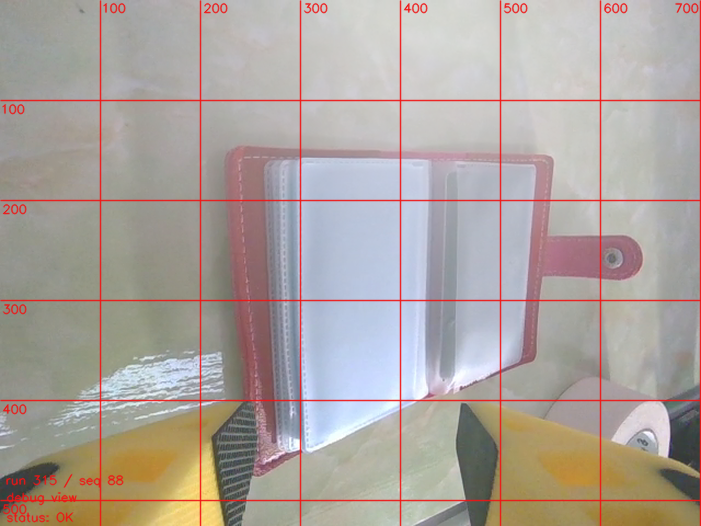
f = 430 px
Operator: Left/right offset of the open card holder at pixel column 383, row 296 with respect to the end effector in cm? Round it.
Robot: 1 to the right
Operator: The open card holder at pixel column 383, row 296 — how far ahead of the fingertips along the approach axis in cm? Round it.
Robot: 6
